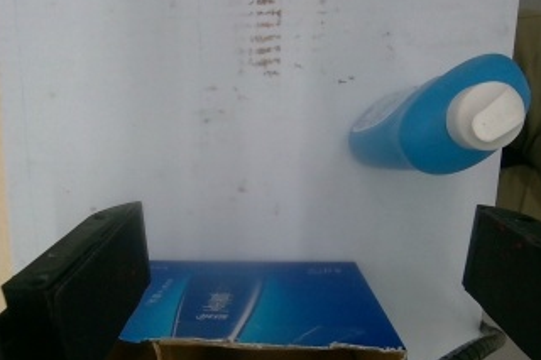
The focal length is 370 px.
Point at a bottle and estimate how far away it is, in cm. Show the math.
Location: (431, 130)
Edges: (424, 83), (463, 169)
Apparent size = √((463 − 424)² + (169 − 83)²) = 94 px
Actual size ≈ 5.3 cm
Depth = focal length × actual size / apparent size = 370 × 5.3 / 94 = 20.9 cm
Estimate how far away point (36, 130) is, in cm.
37.7
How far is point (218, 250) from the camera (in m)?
0.390
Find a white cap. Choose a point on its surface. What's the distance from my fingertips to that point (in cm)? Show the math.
Where the fingertips would meet: at (300, 219), depth ≈ 11.4 cm
White cap: at (486, 109), depth ≈ 16.7 cm
Forward = object depth − fingertip depth = 16.7 − 11.4 = 5.3 cm
Right of the fingertips ≈ 9.0 cm
Down from the fingertips ≈ -4.7 cm
Straight-line distance = √(forward² + right² + down²) = √(5.3² + 9.0² + (-4.7)²) = 11.5 cm
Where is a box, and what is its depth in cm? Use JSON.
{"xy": [245, 328], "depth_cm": 23.8}
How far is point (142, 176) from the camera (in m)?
0.381
